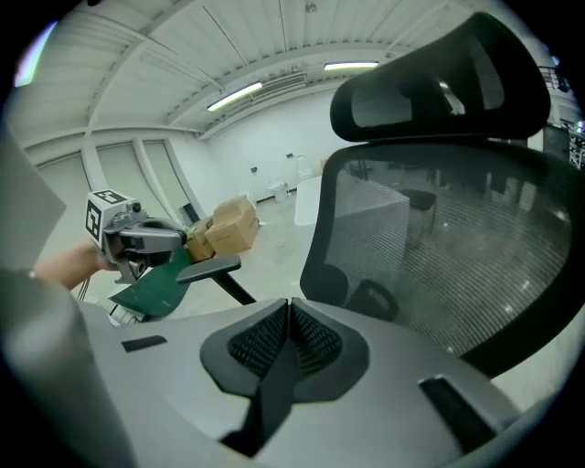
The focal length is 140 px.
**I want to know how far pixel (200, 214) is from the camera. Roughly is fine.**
I'd estimate 296cm.

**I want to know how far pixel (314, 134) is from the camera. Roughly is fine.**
I'd estimate 334cm.

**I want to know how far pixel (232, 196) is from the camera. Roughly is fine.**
I'd estimate 420cm.

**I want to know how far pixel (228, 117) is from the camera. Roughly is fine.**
I'd estimate 289cm.

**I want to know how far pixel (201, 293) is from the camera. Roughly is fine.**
I'd estimate 141cm.

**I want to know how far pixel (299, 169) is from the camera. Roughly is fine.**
I'd estimate 360cm.

